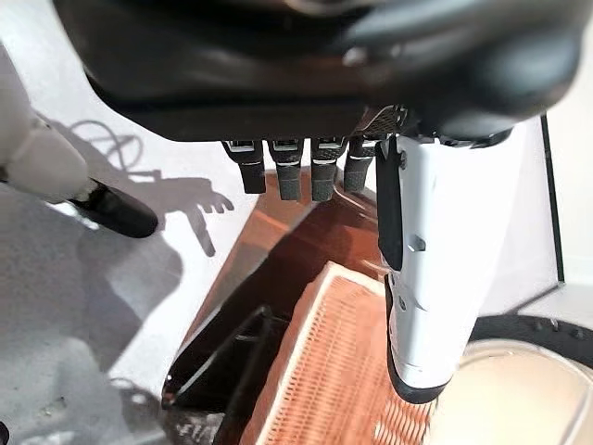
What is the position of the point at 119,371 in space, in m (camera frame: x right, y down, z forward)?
(-0.327, 0.270, 0.530)

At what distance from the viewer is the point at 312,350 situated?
12.60 inches

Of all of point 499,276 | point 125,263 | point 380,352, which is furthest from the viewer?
point 499,276

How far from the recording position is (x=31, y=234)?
18.48 inches

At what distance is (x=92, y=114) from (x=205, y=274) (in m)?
0.346

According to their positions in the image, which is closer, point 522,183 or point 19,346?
point 19,346

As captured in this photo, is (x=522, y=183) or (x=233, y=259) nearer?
(x=233, y=259)

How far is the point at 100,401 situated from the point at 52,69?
56.6cm

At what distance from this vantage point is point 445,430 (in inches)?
16.73

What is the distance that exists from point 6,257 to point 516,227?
1.546 m

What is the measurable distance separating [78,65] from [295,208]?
1.561 ft

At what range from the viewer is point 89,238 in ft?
1.657

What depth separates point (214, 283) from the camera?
0.608 metres

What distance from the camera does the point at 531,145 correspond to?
1.310 m

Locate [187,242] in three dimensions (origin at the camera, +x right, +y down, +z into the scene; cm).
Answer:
(-22.8, 4.6, 58.3)

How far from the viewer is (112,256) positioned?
522 millimetres

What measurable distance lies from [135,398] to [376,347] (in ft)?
1.525

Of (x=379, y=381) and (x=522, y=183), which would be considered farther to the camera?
(x=522, y=183)

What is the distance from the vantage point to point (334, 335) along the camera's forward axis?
335mm

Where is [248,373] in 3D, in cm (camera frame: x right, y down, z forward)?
(-6.0, 16.6, 32.3)

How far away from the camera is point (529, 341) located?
1.442ft

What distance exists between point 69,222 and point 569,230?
5.940ft

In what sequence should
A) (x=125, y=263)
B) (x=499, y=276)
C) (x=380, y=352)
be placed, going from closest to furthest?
(x=380, y=352) → (x=125, y=263) → (x=499, y=276)
